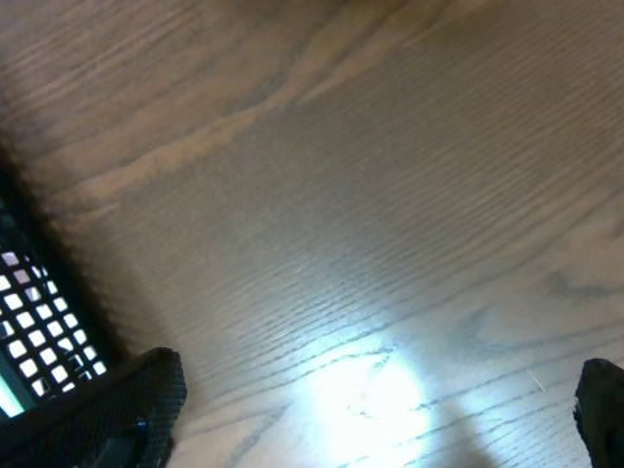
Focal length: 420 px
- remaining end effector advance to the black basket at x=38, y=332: 12.4cm
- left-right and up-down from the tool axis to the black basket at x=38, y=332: Left: 19.8cm, down: 8.3cm
